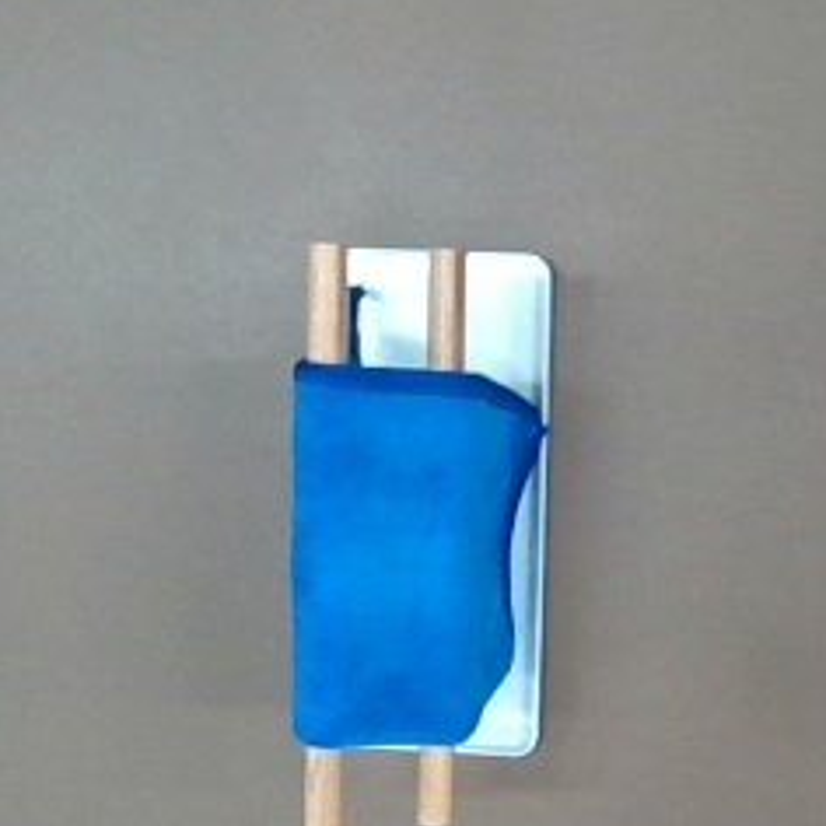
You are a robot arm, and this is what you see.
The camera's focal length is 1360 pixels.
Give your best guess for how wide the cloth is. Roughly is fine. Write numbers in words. Nine centimetres
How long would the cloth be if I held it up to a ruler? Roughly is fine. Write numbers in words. Fifteen centimetres
